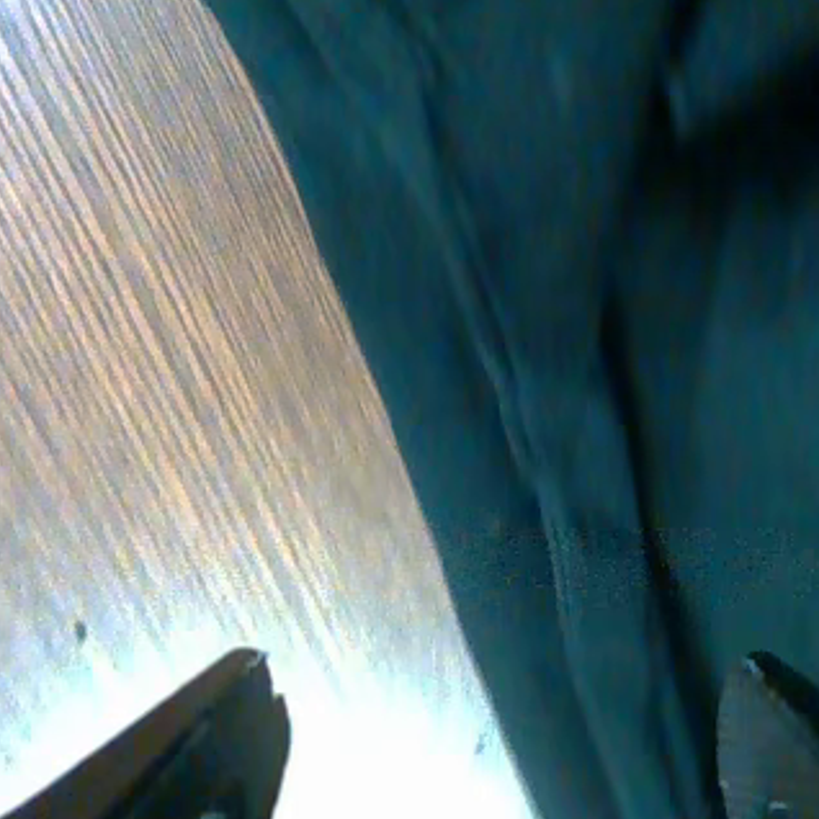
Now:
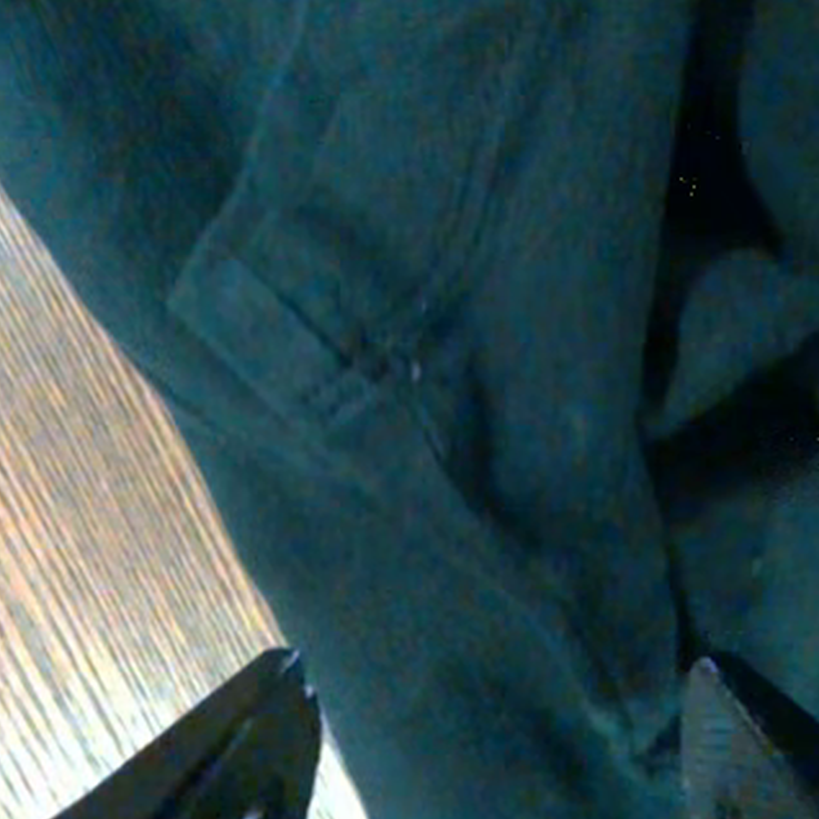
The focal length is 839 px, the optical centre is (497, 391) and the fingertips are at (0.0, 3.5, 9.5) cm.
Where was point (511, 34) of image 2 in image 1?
out of view
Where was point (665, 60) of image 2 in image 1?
out of view
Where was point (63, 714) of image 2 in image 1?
[172, 369]
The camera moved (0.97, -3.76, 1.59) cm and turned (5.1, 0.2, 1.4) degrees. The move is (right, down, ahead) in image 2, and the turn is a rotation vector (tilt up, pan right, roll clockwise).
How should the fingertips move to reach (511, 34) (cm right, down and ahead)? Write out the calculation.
Match in image 1: out of view, so can't triangulate
Depth by eye ≈ 9.8 cm
Right of the camera = (x - centre x) * depth / focal length = (511 - 497) * 9.8 / 839 = 0.2 cm
Down from the camera = (y - centre y) * depth / focal length = (34 - 391) * 9.8 / 839 = -4.2 cm
From the fingertips = (right, down, depth) - fingertips = (0.2, -4.2, 9.8) - (0.0, 3.5, 9.5) = (0.2, -7.7, 0.3) cm
Between the fingers? no
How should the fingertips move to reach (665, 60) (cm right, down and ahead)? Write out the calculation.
Match in image 1: out of view, so can't triangulate
Depth by eye ≈ 9.9 cm
Right of the camera = (x - centre x) * depth / focal length = (665 - 497) * 9.9 / 839 = 2.0 cm
Down from the camera = (y - centre y) * depth / focal length = (60 - 391) * 9.9 / 839 = -3.9 cm
From the fingertips = (right, down, depth) - fingertips = (2.0, -3.9, 9.9) - (0.0, 3.5, 9.5) = (2.0, -7.4, 0.4) cm
Between the fingers? no
